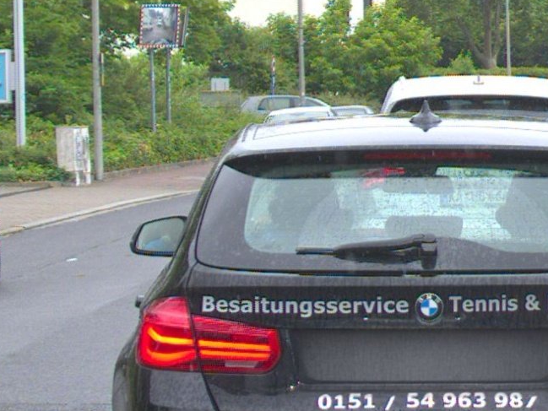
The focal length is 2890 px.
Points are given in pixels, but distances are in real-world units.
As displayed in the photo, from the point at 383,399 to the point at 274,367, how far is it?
30 cm

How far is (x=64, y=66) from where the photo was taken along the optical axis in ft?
192

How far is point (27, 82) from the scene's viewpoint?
5216 cm

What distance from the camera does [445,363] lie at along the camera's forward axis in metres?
7.41

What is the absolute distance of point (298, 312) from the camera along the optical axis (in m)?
7.37

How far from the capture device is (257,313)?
24.2ft

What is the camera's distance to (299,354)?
24.4 ft

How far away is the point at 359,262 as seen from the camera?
7855mm

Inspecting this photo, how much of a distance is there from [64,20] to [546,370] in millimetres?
51725

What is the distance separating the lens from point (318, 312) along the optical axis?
24.4 feet

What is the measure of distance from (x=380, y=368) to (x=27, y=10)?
170ft

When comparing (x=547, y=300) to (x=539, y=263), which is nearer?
(x=547, y=300)

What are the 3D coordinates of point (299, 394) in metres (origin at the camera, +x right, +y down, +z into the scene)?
(0.06, 0.48, 7.40)

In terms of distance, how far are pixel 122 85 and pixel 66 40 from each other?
1.48 meters

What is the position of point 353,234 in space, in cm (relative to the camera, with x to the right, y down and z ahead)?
(22, 8, 822)

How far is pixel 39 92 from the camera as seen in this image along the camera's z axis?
5217 centimetres

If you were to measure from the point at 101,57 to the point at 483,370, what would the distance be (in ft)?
178

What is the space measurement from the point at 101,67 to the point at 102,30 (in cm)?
170

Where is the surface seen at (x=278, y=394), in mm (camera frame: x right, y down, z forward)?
(12, 478, 7404)
